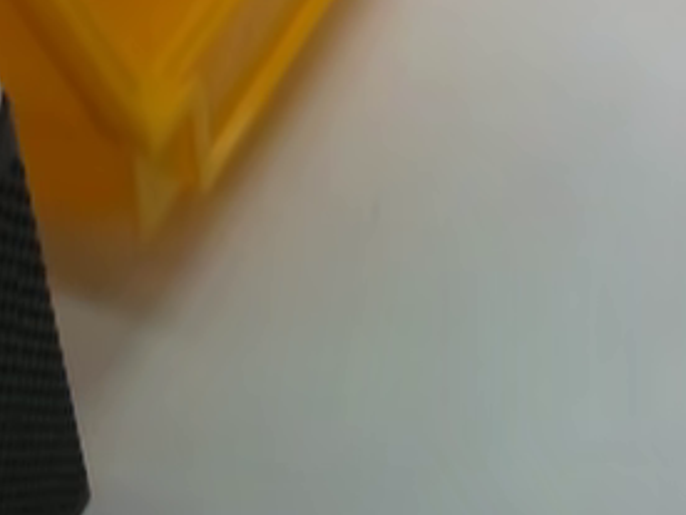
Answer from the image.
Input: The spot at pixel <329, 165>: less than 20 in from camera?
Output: Yes.
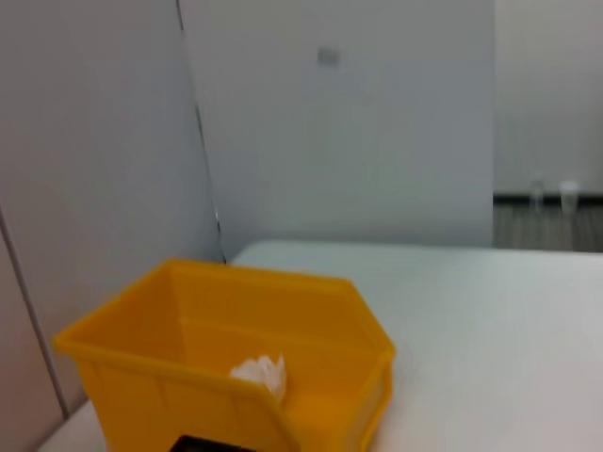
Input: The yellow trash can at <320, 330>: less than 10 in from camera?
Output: No.
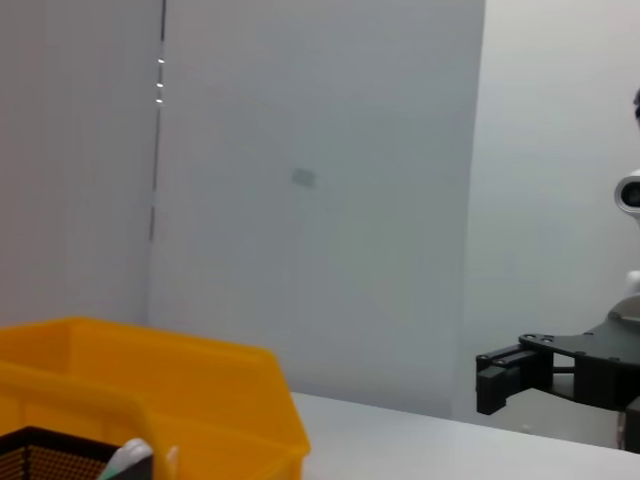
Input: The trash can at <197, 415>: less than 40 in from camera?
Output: Yes.
